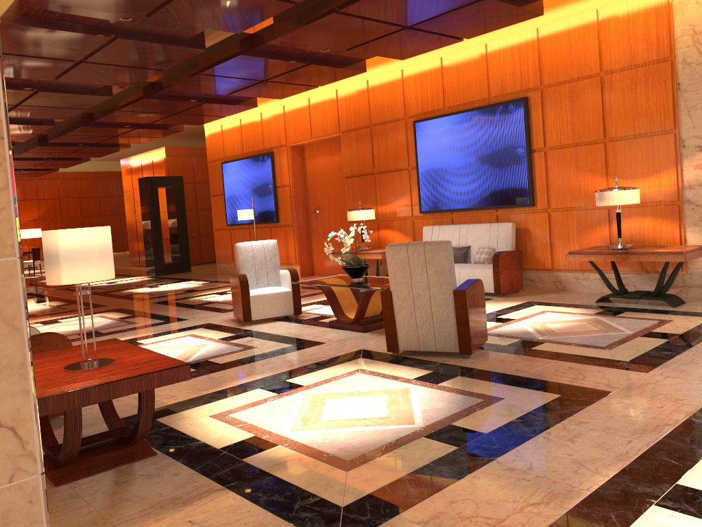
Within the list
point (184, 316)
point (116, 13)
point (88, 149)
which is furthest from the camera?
point (88, 149)

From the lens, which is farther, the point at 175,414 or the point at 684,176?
the point at 684,176

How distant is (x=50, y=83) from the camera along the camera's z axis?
8.59 meters

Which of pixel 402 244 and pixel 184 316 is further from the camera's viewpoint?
pixel 184 316

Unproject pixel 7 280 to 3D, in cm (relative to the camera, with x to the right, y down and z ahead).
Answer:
(-92, 11, 162)

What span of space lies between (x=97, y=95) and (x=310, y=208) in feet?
15.1

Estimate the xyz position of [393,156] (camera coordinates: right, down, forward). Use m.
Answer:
(0.69, -1.36, 9.96)

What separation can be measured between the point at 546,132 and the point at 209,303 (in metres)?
5.49

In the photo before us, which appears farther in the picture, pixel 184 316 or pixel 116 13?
pixel 184 316

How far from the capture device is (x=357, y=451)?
317cm

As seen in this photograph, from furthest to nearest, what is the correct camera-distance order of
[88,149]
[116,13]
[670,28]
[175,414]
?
[88,149]
[670,28]
[116,13]
[175,414]

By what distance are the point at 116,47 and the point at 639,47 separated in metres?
5.93

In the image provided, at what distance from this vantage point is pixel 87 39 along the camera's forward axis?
6.45m

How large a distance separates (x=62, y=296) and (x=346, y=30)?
8.58 m

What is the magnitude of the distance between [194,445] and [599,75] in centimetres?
636

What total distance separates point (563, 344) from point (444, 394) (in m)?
1.60

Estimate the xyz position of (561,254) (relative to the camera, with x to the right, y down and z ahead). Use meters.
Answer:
(2.73, 0.20, 7.91)

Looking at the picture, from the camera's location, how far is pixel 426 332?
196 inches

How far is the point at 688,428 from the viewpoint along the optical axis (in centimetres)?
314

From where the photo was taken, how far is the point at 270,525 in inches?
97.5

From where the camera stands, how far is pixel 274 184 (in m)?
12.4

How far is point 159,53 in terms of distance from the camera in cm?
720

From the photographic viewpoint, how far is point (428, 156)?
9.35m
